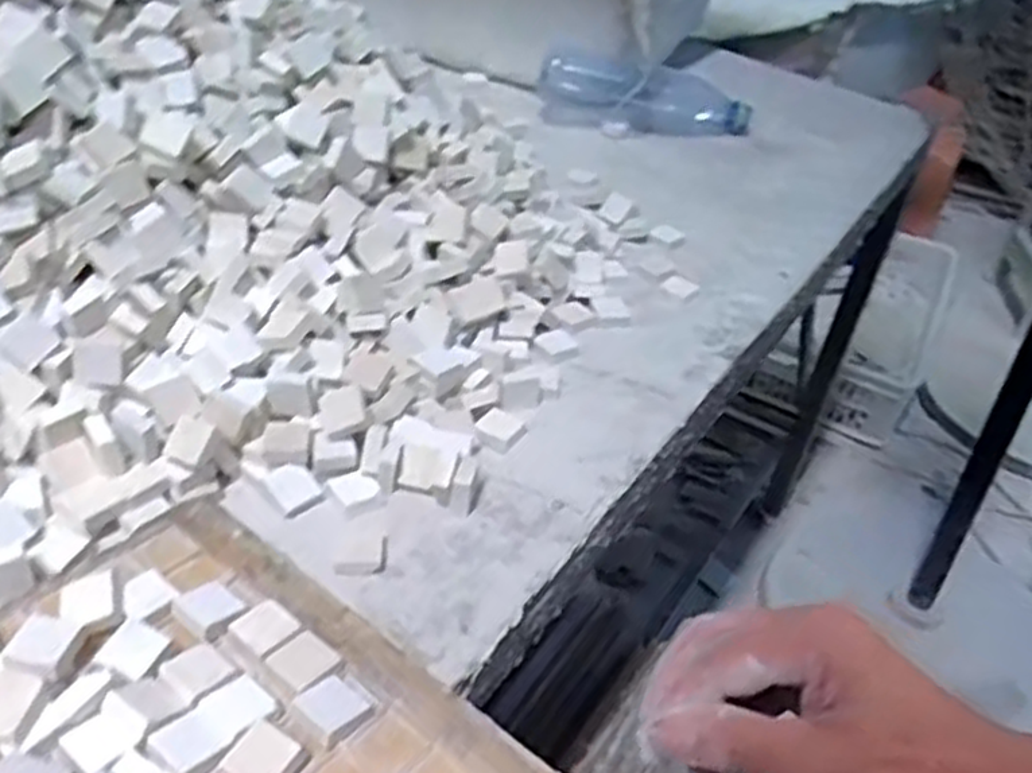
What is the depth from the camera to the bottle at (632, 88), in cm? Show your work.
Edges: (537, 86), (752, 110)
Physical span across the line of sight ≈ 23.5 cm
Span in the image = √((752 − 537)² + (110 − 86)²) = 216 px
Focal length ≈ 980 px
Distance from the camera = focal length × physical span / span in the image = 980 × 23.5 / 216 = 106.6 cm
